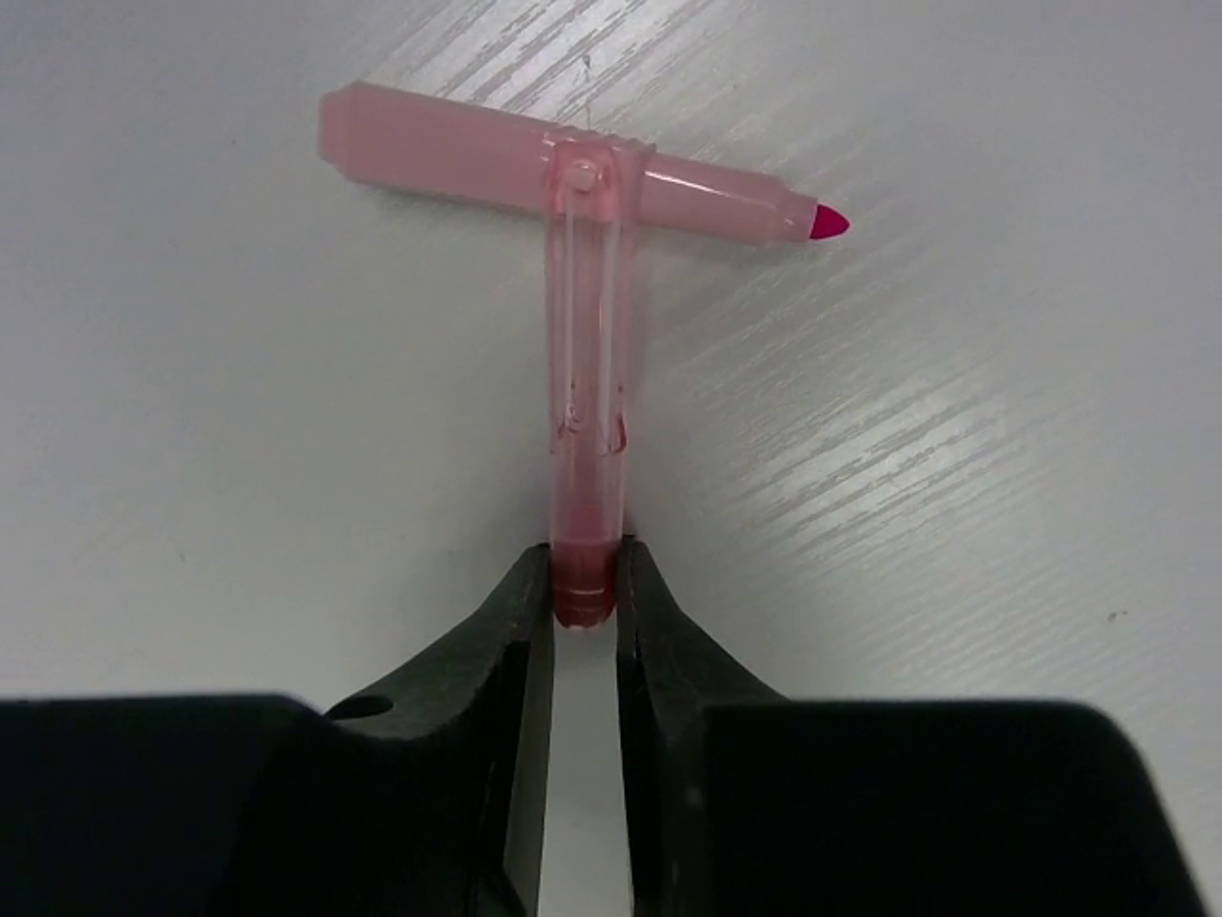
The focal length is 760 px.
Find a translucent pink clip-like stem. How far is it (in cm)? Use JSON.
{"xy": [596, 172], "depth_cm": 11.1}
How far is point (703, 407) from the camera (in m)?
0.141
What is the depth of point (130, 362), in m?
0.141
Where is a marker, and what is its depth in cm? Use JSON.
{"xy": [392, 138], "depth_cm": 11.3}
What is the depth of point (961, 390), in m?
0.139
